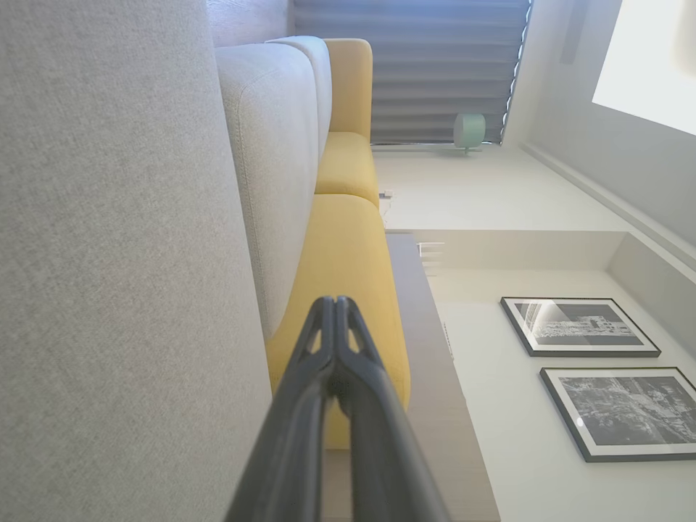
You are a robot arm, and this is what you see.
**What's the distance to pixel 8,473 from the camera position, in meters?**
The camera is 0.123m from pixel 8,473.

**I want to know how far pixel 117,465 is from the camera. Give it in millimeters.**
Close to 182mm.

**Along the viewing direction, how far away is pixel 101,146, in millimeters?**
Around 174mm.

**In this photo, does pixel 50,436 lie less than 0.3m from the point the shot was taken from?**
yep

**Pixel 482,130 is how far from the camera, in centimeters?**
About 325.8cm.

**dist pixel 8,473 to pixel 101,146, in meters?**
Just about 0.151m.

